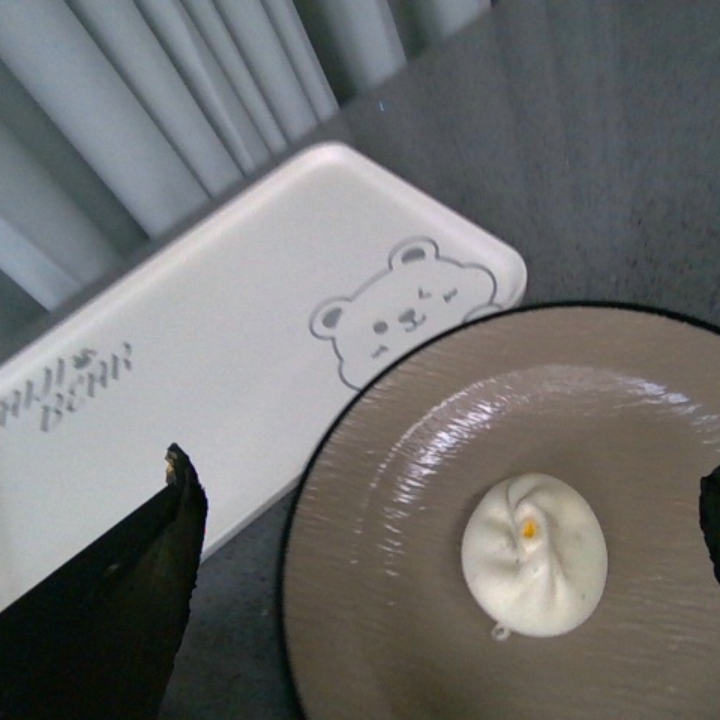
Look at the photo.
Depth-wise, which is further back, the round bun or the plate? -> plate
Set the gripper width for the round bun: how wide is it (centimeters)? A rough figure will do. Leave out the unit. -> 5
